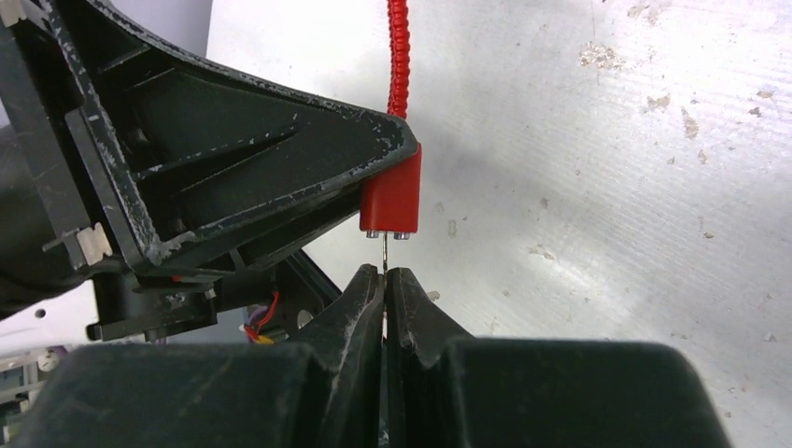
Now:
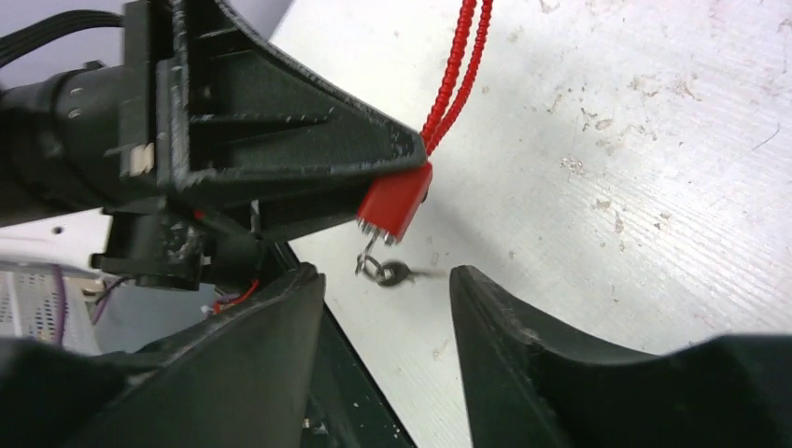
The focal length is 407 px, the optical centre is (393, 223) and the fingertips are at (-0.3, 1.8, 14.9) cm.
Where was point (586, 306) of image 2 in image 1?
[666, 252]
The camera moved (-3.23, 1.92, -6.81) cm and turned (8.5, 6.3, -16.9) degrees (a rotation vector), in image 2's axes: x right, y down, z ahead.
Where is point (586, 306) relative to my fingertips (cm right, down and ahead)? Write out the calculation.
Match in image 1: (666, 252)
Lens distortion: small
Corrected for the turn = (666, 252) rotated by (-8.5, -6.3, 16.9) degrees = (586, 380)
Shift in y = 380 - 306 = 74 px
Pixels from centre = 380 - 223 = 157 px
Depth = (focal length * move down - pixels from centre * move ahead) / shift = (407 * 1.92 - 157 * (-6.81)) / 74 = (781.44 - (-1069.17)) / 74 = 1850.61 / 74 = 25.0 cm
Right of the camera ~ 12.0 cm
Down from the camera ~ 5.2 cm
Offset = (right, down, depth) - fingertips = (12.0, 5.2, 25.0) - (-0.3, 1.8, 14.9) = (12.3, 3.4, 10.1) cm
If I closed now, would that point be between the fingertips? no
